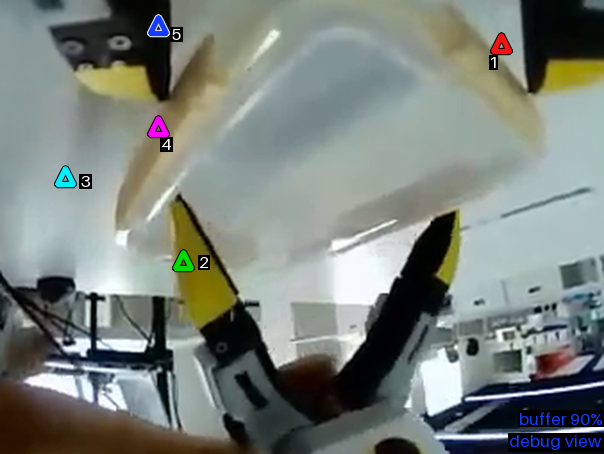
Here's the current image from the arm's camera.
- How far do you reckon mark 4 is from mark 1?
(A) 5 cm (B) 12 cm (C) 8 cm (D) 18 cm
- D
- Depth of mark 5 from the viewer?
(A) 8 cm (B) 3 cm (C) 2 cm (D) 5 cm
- A
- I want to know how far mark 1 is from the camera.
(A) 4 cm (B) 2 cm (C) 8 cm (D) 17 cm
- D
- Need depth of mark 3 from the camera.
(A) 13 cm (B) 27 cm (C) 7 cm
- B
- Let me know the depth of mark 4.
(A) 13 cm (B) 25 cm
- A
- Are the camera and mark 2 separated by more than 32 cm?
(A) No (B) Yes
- A
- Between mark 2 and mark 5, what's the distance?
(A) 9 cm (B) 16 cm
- A
